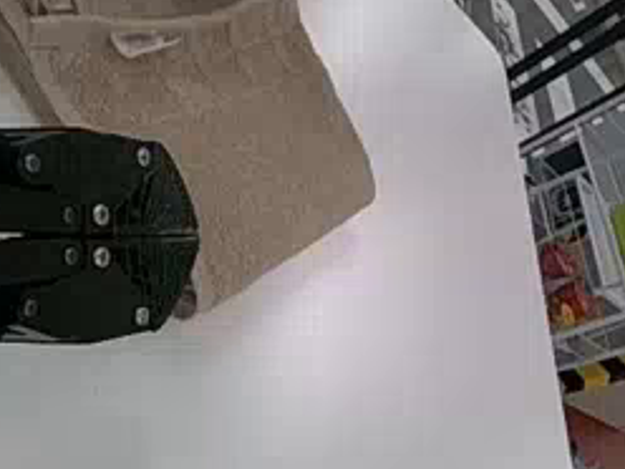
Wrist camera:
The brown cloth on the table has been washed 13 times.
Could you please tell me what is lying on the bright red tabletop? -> The tabletop is white, with a brown cloth on it.
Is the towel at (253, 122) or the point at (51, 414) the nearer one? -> The point at (51, 414)
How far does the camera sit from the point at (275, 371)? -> Roughly 31.8 centimetres
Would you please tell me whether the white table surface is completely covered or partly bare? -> The white table surface is partly bare, with a large area left uncovered.
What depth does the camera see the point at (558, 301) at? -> Roughly 159.2 centimetres
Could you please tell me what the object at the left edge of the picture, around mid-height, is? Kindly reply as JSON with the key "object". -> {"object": "black robot gripper"}
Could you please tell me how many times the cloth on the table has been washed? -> 13 times
